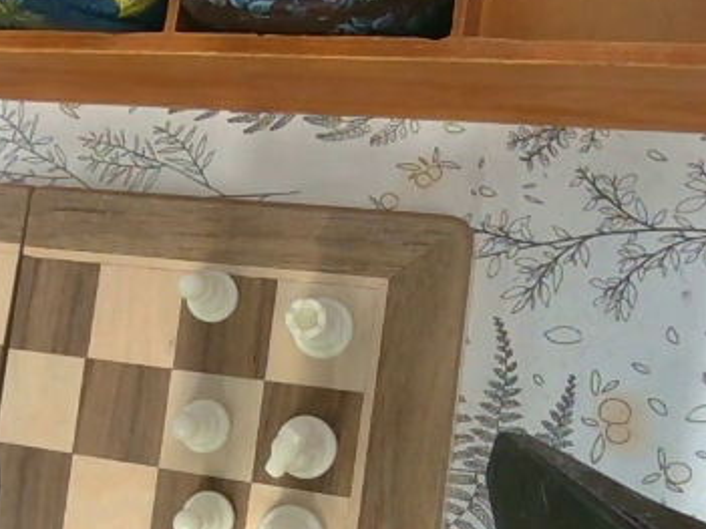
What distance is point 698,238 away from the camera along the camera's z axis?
0.883 feet

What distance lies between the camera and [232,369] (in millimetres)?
259

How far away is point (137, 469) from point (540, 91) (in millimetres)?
162

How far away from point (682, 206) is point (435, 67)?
0.283ft

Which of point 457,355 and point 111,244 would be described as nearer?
point 457,355

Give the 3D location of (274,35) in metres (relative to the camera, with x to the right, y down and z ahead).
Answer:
(-0.023, -0.064, 0.251)

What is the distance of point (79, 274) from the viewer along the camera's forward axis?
0.896 ft

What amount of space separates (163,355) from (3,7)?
4.41 inches

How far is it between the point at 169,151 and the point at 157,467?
4.40 inches

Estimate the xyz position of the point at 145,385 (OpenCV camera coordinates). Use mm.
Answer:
(-65, 37, 263)

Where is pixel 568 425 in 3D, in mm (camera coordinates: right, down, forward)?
(63, 48, 265)

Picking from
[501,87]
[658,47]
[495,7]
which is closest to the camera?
[658,47]

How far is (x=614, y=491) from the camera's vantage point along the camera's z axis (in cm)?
11.6

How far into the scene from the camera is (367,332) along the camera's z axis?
0.255 m

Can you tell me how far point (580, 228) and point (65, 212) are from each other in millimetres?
162

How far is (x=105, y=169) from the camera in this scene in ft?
1.009

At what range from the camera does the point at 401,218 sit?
0.260 m

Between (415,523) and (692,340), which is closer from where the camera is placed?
(415,523)

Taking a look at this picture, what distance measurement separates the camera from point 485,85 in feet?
0.845

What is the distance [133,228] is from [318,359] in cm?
7.4

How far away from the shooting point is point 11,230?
0.281 meters

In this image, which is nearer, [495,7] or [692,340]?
[692,340]

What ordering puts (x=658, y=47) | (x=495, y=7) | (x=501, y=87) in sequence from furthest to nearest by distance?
(x=495, y=7) → (x=501, y=87) → (x=658, y=47)
